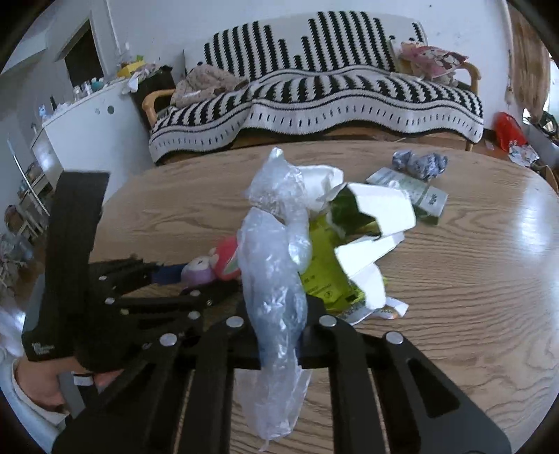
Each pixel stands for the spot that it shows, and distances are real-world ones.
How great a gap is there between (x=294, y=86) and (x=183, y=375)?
0.914m

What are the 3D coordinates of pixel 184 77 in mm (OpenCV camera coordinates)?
(-740, -1170, 1223)

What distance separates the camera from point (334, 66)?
36.53 inches

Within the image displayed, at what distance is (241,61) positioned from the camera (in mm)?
993

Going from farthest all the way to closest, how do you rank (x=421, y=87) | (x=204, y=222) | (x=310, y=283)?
1. (x=421, y=87)
2. (x=204, y=222)
3. (x=310, y=283)

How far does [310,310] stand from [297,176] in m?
0.087

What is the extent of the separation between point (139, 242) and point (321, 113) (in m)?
0.728

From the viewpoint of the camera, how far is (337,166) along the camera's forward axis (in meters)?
0.307

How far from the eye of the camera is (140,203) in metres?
0.363

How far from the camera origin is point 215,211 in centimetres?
28.7

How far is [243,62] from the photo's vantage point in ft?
3.269

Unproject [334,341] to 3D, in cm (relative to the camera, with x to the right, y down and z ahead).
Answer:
(2.0, 4.3, 7.2)

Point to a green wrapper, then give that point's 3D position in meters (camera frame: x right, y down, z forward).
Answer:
(321, 265), at (0.028, 0.026, 0.147)

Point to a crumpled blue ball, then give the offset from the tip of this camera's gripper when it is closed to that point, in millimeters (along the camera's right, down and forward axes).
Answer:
(419,162), offset (189, -127, 111)

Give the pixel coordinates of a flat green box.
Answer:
[412, 192]

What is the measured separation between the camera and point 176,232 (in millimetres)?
275

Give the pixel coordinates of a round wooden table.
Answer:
(471, 279)

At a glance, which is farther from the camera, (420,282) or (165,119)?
(165,119)

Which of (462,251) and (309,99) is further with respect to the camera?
(309,99)

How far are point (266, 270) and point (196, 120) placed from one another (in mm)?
933

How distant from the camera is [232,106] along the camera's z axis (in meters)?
0.755
